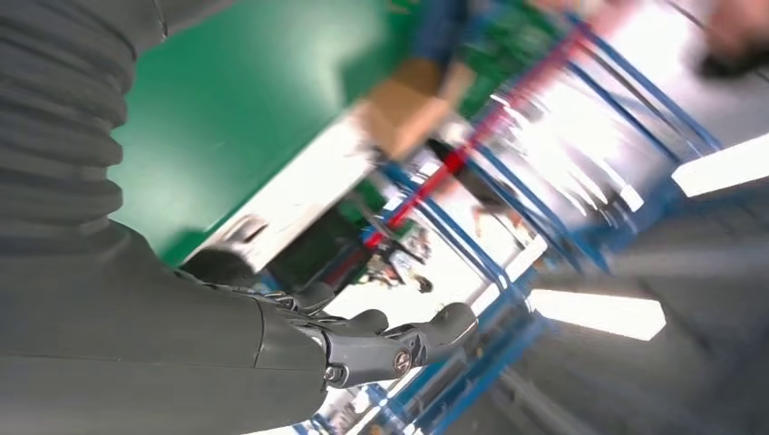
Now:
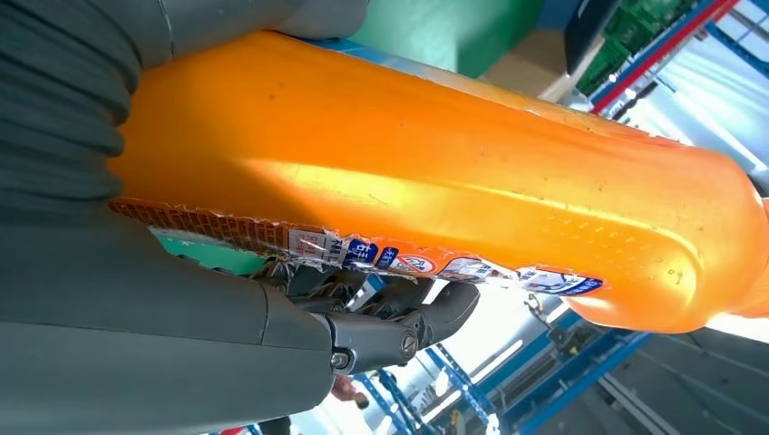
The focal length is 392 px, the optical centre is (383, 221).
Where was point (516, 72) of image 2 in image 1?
[397, 94]
